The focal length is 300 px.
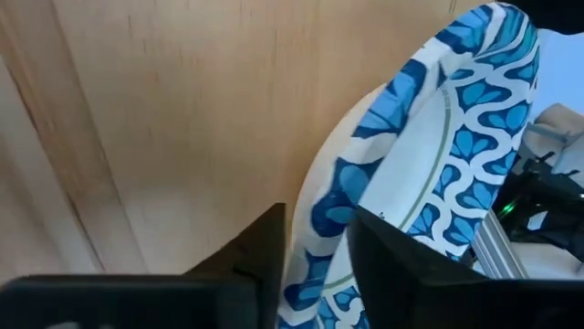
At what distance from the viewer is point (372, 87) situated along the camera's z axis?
0.501 feet

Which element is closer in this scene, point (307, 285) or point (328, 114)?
point (307, 285)

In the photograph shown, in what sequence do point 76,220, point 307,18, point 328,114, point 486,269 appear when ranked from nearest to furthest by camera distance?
1. point 76,220
2. point 307,18
3. point 328,114
4. point 486,269

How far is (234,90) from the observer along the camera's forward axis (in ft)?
0.344

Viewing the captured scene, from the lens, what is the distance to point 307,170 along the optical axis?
0.147 meters

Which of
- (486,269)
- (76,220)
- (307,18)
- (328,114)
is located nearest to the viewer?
(76,220)

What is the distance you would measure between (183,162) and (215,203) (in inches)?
0.94

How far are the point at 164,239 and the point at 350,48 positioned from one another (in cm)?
11.1

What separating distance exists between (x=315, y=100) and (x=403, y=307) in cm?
9.1

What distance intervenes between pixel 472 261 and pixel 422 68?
233mm

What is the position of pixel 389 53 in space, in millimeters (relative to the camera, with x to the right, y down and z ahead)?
(49, -58, 151)

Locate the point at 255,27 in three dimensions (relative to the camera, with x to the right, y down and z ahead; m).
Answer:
(-0.013, -0.047, 0.100)

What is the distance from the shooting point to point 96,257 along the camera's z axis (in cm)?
9.8

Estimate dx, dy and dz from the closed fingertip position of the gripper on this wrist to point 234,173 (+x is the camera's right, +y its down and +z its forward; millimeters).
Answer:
(-34, -17, 10)

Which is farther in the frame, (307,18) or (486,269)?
(486,269)

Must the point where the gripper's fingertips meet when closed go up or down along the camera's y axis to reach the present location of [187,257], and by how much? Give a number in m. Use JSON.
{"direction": "down", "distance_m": 0.018}

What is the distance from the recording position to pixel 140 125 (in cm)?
9.0

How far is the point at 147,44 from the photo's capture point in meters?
0.082

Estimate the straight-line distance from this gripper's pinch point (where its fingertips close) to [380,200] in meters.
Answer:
0.102

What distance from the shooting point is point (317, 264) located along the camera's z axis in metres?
0.089

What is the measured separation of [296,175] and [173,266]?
66mm

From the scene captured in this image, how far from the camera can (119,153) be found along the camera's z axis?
0.295ft

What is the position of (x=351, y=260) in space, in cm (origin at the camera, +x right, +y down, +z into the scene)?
(1.9, 3.1, 9.8)

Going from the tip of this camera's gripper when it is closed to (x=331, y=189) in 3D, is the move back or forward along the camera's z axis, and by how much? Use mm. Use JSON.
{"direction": "back", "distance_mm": 30}

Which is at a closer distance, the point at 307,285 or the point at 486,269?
the point at 307,285

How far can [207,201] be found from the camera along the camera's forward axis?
4.62 inches

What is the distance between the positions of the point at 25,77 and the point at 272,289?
0.079m
